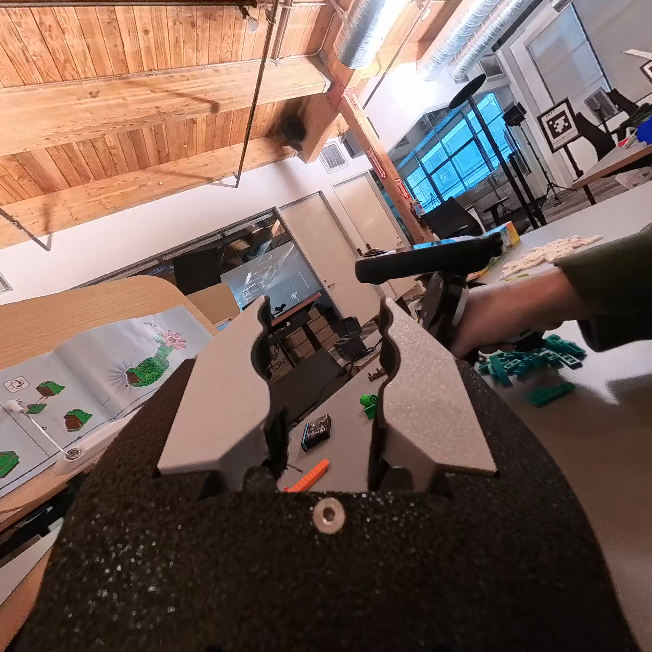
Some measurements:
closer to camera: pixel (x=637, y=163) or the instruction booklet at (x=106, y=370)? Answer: The instruction booklet at (x=106, y=370)
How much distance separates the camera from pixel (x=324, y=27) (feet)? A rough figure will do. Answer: 10 ft
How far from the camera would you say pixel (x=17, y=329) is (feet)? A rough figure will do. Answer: 1 ft
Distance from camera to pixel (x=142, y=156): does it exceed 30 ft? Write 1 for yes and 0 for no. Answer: 0
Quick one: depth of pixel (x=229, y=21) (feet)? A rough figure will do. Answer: 8 ft
